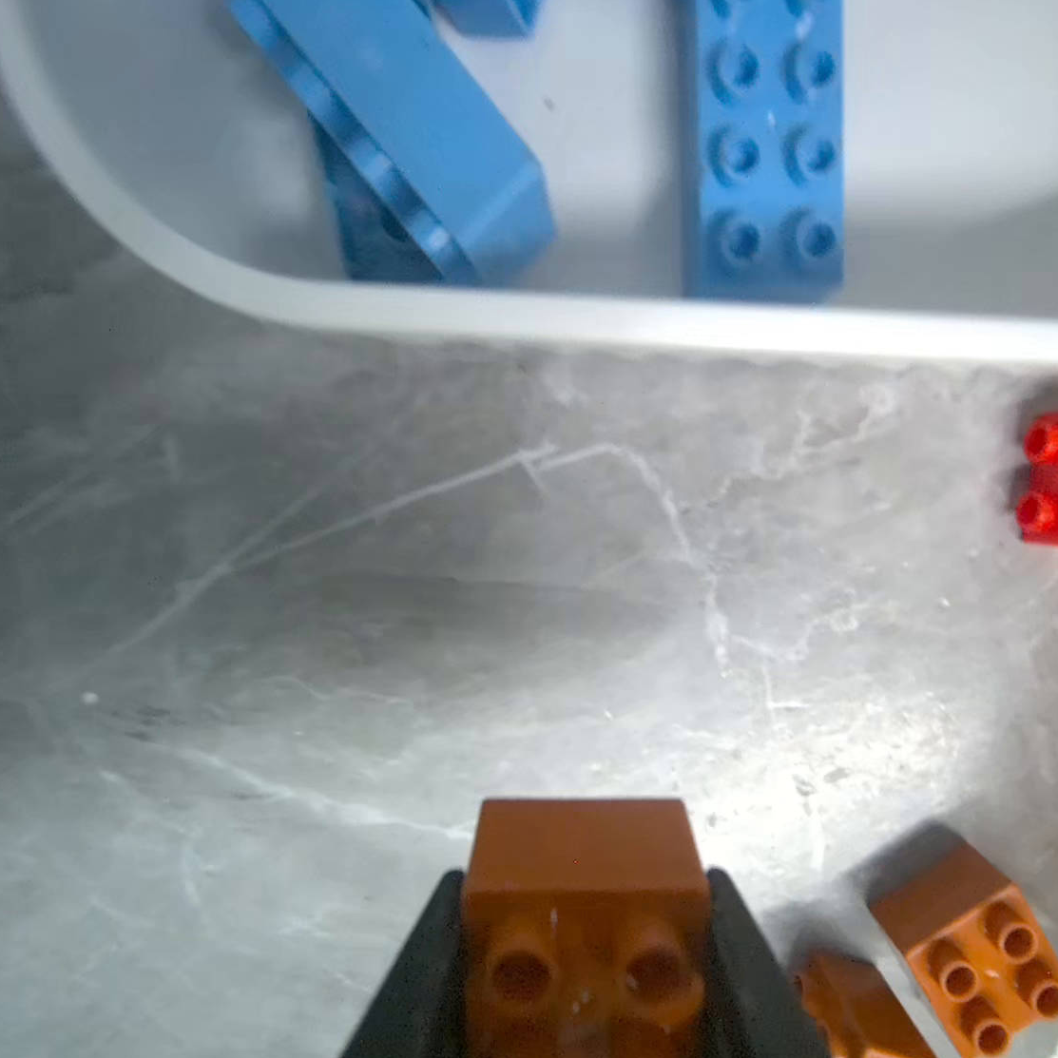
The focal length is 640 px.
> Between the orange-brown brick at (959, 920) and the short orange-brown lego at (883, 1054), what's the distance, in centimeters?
The distance is about 3.3 centimeters.
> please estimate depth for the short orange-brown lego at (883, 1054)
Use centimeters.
About 13.9 centimeters.
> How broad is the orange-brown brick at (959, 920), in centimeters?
I'd estimate 3.0 centimeters.
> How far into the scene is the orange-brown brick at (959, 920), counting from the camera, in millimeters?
Maybe 150 millimeters.
